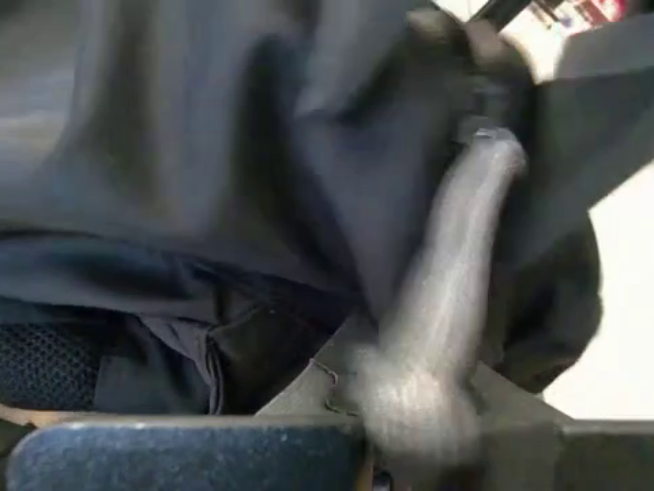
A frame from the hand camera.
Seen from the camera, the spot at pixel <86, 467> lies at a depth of 3.4cm.
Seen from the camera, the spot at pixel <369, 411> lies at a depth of 6.0cm.
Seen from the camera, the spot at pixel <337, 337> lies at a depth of 8.5cm.
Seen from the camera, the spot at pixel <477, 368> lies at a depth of 7.1cm.
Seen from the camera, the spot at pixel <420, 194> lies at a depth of 8.8cm.
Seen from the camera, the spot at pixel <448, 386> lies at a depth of 6.4cm.
